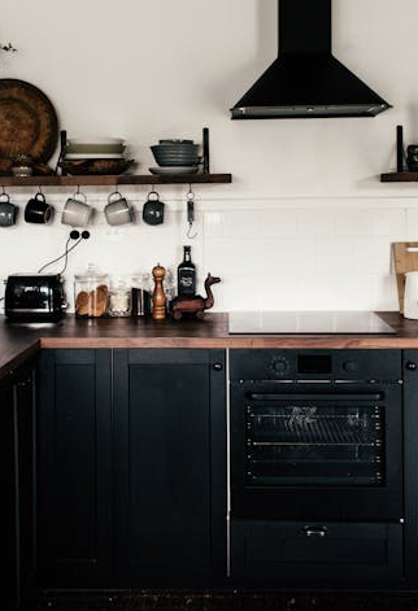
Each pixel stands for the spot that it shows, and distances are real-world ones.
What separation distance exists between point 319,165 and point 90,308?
1.18 m

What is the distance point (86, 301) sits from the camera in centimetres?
375

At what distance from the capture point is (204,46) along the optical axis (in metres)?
3.80

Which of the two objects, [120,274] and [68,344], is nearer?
[68,344]

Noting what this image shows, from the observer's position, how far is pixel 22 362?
2994 mm

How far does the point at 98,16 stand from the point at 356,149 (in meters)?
1.29

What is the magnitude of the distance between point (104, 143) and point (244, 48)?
78cm

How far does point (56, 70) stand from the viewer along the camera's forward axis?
383 cm

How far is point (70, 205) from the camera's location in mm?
3755

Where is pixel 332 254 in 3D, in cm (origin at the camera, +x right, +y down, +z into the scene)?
(55, -22, 386)

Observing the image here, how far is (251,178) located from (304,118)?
0.35 metres

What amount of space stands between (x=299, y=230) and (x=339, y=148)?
402 mm

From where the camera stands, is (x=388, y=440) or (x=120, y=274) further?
(x=120, y=274)

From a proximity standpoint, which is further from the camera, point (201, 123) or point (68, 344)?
point (201, 123)

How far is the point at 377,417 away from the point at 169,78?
172 cm

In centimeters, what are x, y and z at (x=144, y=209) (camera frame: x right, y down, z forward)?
(-28, -41, 375)

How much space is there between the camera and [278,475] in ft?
10.8

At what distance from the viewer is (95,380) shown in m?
3.26

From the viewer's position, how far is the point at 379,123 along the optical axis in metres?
3.80

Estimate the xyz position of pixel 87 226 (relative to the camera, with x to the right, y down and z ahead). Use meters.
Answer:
(-0.54, -0.35, 3.87)

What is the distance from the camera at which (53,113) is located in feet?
12.5
